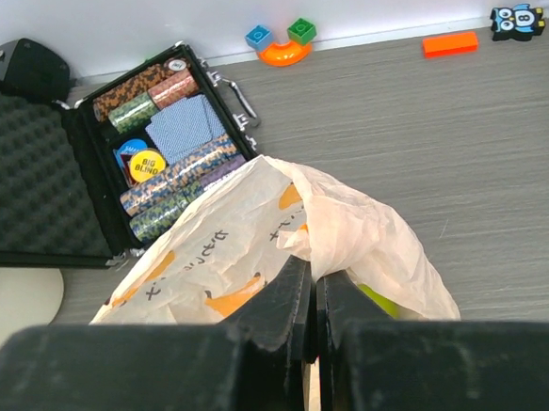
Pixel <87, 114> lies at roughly 67.0 cm from the camera.
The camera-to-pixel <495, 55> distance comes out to 56.2 cm.
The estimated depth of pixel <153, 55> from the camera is 72.2 cm.
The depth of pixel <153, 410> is 3.1 cm.
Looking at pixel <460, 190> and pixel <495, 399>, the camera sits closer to pixel <495, 399>.
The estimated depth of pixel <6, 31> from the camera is 68.8 cm.
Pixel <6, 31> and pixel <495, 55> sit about 75.4 cm from each other.
